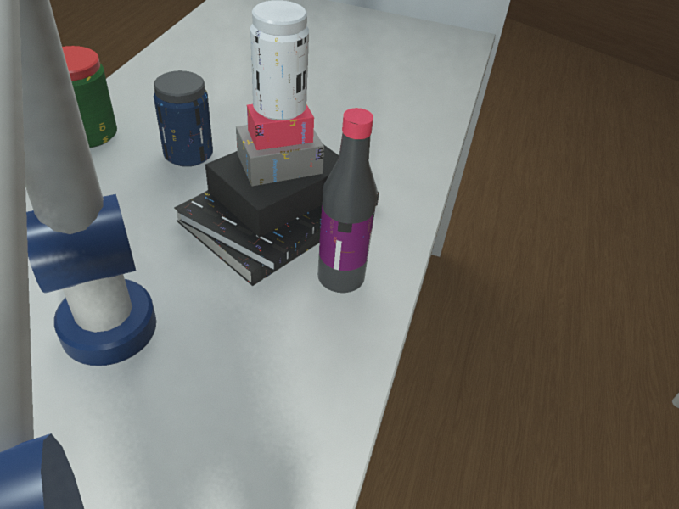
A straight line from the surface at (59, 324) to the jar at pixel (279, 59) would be 363mm long.
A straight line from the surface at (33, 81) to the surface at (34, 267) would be 160mm long.
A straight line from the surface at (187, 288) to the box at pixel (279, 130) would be 219mm long.
